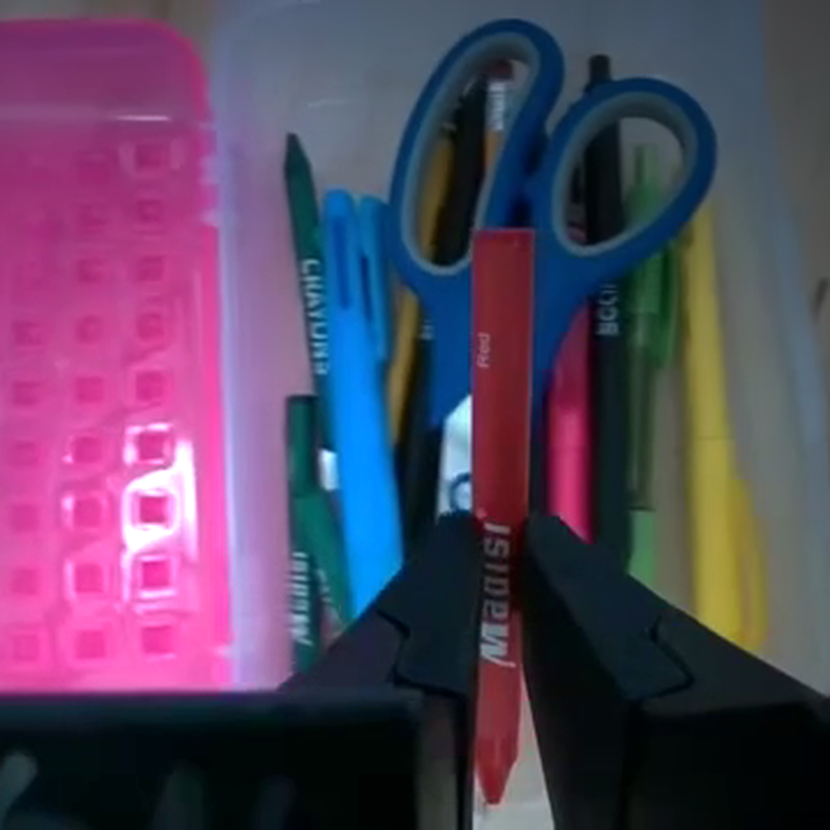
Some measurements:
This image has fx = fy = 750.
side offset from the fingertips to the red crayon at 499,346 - Left: 0.3cm
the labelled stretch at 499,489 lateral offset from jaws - Left: 0.2cm
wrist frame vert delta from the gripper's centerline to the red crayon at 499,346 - Up: 3.4cm
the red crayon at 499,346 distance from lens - 8.8cm
